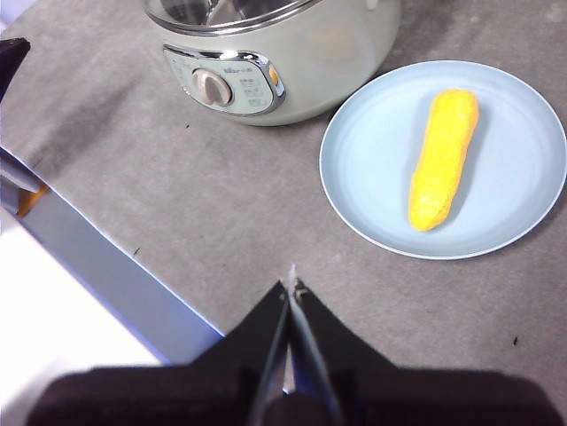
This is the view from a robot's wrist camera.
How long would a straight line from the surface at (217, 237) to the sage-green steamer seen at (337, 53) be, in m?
0.202 m
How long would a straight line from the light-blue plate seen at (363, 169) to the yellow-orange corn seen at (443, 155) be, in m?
0.075 m
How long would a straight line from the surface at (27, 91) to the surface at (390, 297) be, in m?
0.592 m
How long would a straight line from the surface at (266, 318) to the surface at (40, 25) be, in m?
0.778 m
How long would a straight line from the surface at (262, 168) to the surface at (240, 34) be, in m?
0.138 m
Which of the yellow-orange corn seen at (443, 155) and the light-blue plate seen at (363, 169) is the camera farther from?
The light-blue plate
